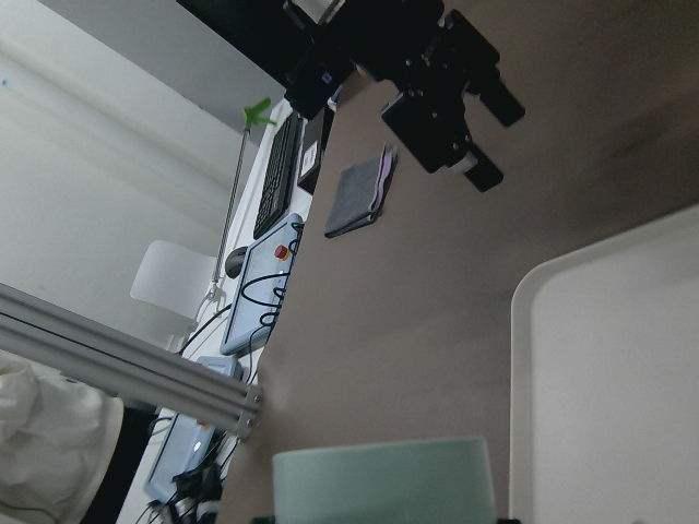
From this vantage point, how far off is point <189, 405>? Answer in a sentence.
Point <189, 405> lies at roughly 0.622 metres from the camera.
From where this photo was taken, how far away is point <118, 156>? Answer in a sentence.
The estimated depth of point <118, 156> from the camera is 2.594 metres.
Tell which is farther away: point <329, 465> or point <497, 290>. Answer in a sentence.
Of point <329, 465> and point <497, 290>, the one with the larger depth is point <497, 290>.
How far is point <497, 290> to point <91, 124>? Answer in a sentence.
From point <497, 290> to point <91, 124> it is 2.591 metres.
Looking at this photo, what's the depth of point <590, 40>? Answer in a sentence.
The scene depth at point <590, 40> is 0.500 metres.
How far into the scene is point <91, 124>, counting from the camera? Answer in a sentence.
Looking through the camera, point <91, 124> is about 2.507 metres away.
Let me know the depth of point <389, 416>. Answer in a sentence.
From the lens, point <389, 416> is about 0.502 metres away.
